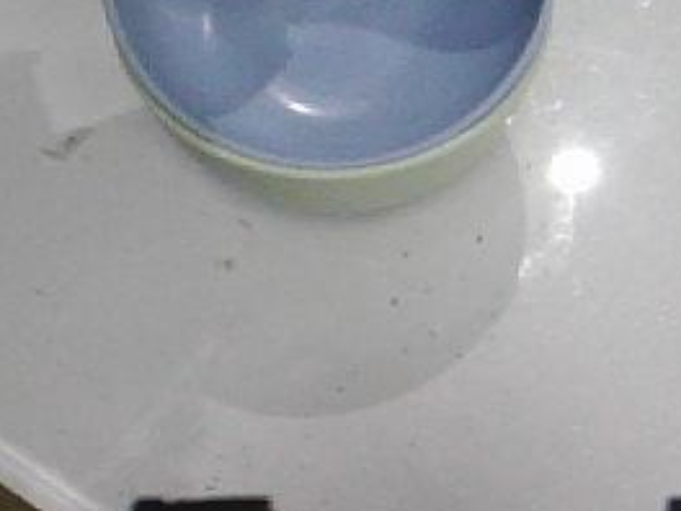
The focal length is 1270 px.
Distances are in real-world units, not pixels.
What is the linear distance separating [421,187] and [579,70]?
9.1 centimetres

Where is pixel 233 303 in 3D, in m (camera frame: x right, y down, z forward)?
(-0.034, 0.015, 0.413)

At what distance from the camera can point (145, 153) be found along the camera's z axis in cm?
44.3

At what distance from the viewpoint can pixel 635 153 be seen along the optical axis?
42.9 cm

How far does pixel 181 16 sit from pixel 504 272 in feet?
0.434

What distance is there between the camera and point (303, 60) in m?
0.427

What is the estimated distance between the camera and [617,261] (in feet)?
1.343

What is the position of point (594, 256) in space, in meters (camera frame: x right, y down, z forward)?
(0.083, 0.000, 0.411)

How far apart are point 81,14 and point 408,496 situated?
0.219 metres

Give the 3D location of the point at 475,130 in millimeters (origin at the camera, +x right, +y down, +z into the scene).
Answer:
(40, -37, 371)

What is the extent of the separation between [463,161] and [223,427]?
0.110 meters

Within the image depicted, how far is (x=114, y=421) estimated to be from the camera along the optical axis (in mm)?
397

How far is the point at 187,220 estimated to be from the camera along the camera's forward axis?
428 millimetres

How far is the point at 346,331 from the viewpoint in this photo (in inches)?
15.93

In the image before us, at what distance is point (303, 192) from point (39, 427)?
0.108 metres

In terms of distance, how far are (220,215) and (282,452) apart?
87 mm

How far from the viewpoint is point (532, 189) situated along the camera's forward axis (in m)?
0.424

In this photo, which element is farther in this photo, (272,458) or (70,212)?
(70,212)

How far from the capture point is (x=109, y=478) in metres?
0.388
